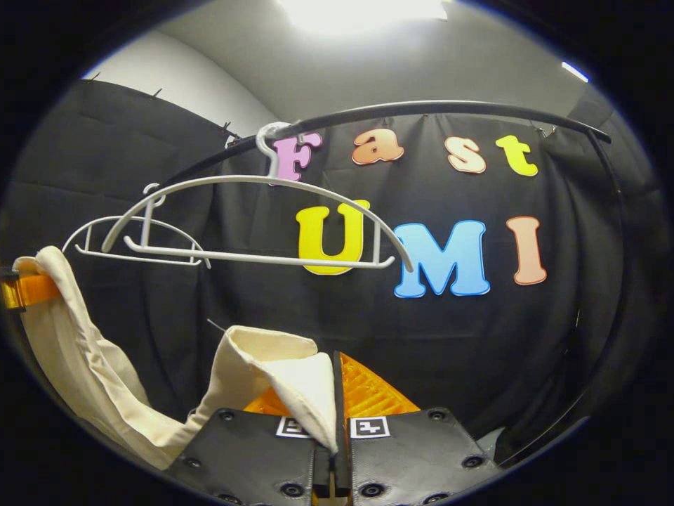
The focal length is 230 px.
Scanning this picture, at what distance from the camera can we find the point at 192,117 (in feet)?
2.62

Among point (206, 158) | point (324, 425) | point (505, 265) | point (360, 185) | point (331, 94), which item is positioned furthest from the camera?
point (331, 94)

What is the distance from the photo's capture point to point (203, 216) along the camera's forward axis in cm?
93.1

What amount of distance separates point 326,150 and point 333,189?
0.842 ft

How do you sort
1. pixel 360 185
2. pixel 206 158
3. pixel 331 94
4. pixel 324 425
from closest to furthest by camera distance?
pixel 324 425, pixel 206 158, pixel 360 185, pixel 331 94

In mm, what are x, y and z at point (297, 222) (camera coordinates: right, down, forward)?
(-163, -143, 908)

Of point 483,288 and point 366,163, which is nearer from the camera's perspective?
point 483,288

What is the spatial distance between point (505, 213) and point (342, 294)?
72.1 centimetres

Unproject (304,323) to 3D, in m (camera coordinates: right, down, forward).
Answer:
(-0.121, 0.298, 0.792)

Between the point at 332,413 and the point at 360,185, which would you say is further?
the point at 360,185

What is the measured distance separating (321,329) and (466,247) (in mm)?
618

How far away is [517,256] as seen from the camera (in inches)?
24.72

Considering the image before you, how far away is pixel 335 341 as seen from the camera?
2.461ft

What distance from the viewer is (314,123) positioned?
0.21 meters

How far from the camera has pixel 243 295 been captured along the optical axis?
34.39 inches

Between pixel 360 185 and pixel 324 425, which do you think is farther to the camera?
pixel 360 185

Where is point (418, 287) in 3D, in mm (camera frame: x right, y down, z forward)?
(276, 132, 718)

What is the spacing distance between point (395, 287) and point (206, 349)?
0.88 m

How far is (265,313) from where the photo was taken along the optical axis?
0.83 meters

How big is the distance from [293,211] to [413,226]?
0.50 meters

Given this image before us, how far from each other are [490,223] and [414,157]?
1.433 feet

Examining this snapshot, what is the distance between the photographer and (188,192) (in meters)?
0.85

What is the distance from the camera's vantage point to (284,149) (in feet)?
3.34
